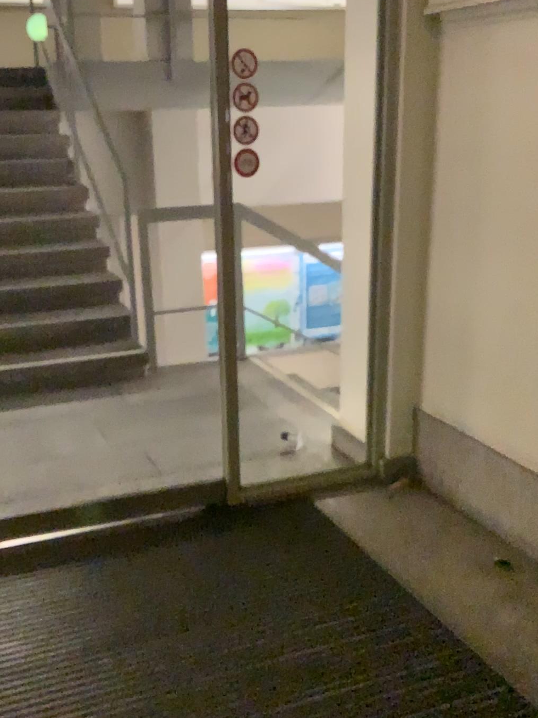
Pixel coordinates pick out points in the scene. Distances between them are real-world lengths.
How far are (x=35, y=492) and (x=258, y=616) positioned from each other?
1271mm

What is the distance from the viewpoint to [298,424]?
13.7 feet

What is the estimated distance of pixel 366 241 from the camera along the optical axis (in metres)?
3.35

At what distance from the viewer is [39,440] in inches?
159

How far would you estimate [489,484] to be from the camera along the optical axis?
3054 mm

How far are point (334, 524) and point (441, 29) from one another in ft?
5.87

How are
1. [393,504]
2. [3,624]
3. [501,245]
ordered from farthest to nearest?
[393,504], [501,245], [3,624]

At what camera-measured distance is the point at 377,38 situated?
3113mm

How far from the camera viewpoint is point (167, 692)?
7.31 feet

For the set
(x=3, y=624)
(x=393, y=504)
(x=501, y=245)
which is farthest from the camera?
(x=393, y=504)

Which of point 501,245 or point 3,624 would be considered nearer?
point 3,624

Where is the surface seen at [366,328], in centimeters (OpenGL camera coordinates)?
(39, 12, -342)

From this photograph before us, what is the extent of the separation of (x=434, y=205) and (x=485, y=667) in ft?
5.45

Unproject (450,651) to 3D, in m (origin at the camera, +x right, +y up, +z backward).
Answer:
(0.51, -0.82, -2.38)

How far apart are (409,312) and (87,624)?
1.67 metres

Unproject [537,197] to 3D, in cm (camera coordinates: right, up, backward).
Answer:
(82, 49, -265)

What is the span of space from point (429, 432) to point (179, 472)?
109cm

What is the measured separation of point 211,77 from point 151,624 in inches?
69.7

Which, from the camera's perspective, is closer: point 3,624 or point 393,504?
point 3,624

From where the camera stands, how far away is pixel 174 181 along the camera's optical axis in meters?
5.00

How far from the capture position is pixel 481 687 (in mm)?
2221

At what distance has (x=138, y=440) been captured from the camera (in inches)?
158
